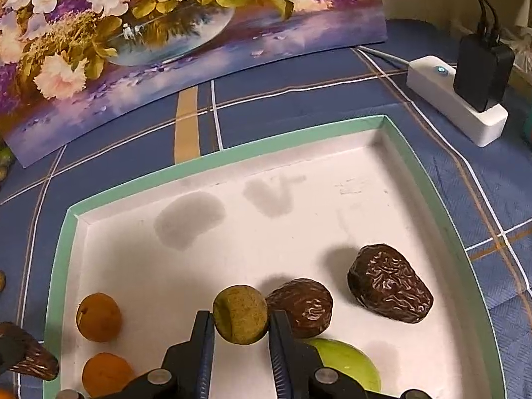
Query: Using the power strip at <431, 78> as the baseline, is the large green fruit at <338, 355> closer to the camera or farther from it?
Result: closer
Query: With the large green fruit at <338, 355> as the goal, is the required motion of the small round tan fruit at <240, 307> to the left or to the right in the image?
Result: right
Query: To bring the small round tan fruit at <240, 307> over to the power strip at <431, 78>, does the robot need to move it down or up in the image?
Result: up
